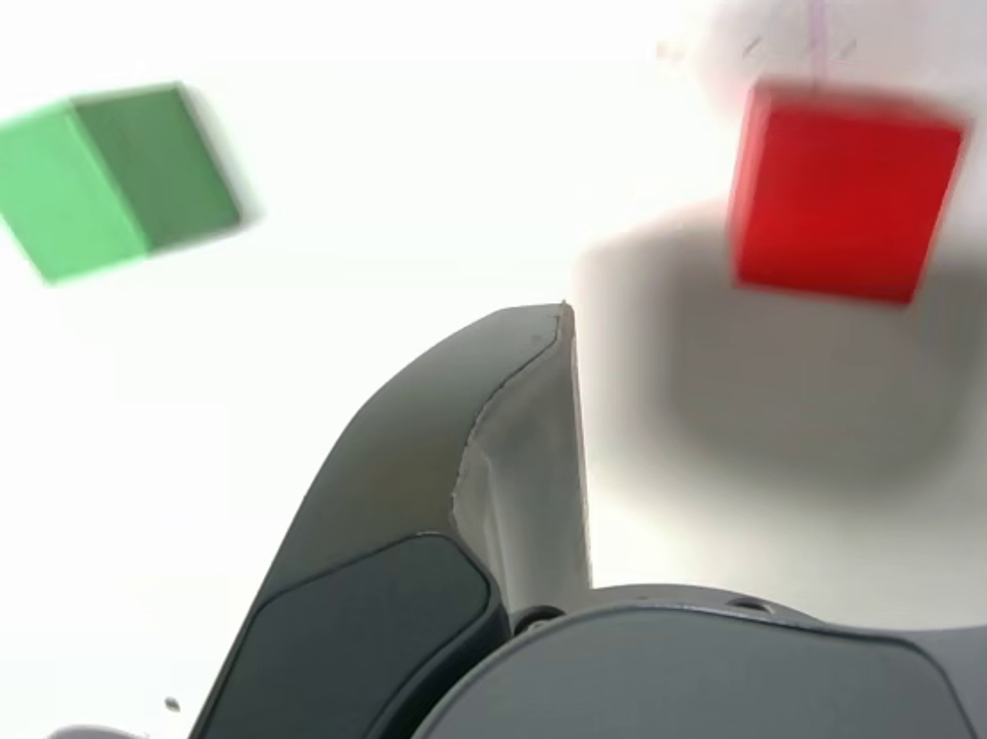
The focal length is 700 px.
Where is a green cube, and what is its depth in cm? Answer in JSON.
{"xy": [113, 179], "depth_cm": 17.2}
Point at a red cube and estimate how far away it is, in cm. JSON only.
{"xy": [843, 177], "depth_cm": 14.2}
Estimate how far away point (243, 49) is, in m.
0.19
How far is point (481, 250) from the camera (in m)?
0.20
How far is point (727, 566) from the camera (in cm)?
24.8
